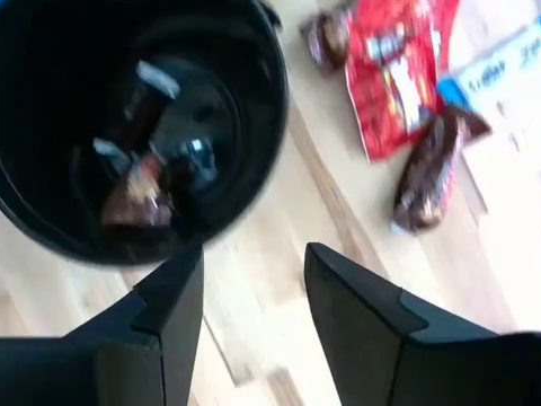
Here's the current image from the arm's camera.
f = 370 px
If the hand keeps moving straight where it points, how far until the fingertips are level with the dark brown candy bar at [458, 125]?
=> 155 mm
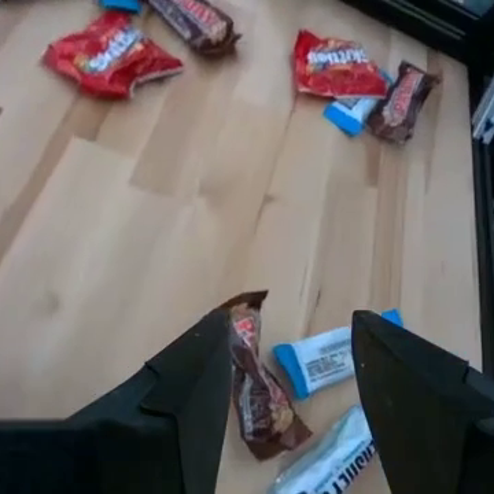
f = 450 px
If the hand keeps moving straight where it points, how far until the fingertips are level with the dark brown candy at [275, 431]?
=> 91 mm
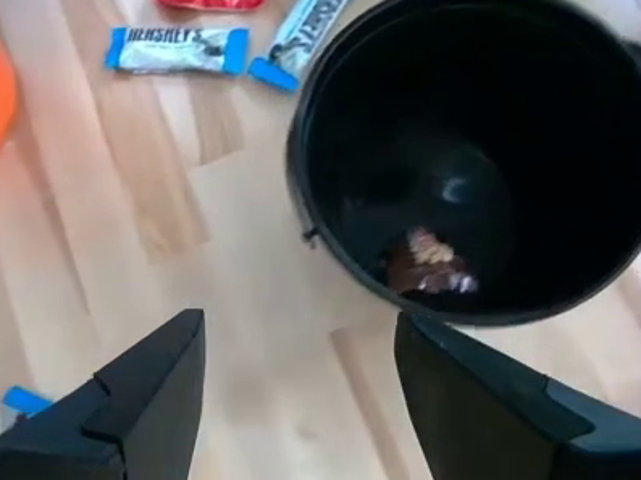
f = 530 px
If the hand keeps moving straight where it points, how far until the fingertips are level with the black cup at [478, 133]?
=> 224 mm
